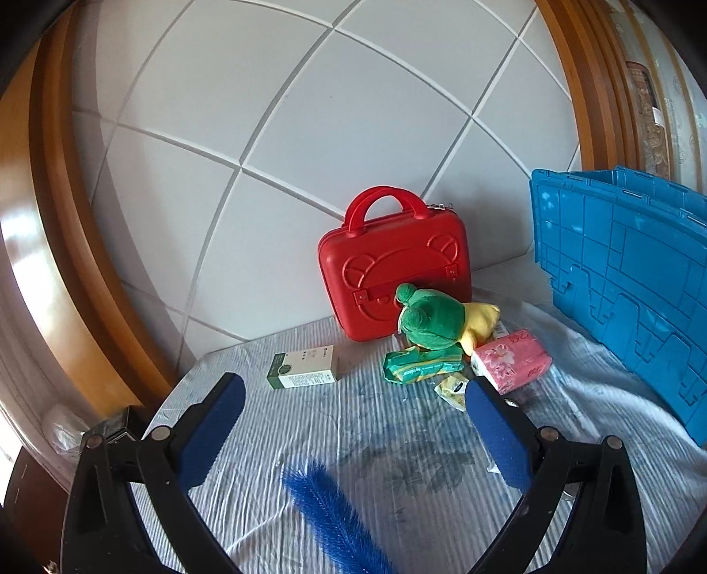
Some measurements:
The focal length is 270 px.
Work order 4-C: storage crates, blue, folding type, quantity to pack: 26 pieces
> From this vantage point, how far off is point 228,370?
approximately 61.9 cm
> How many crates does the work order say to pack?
The work order says to pack 26 pieces.
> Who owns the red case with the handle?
Can't tell from the photo.
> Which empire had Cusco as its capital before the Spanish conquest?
The Inca Empire
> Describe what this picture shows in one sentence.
Two black gripper fingers with blue pads reach over a rumpled striped sheet holding a red case, a green and yellow plush toy, a few small packages, a blue tinsel-like strip and a blue plastic crate.
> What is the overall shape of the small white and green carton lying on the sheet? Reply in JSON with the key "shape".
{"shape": "rectangular box"}
> Estimate the real-world distance between the green frog plush at 431,320 and point 346,185.
approximately 37.0 cm
> I want the depth gap: how far behind point 426,477 is point 346,185?
approximately 28.8 cm
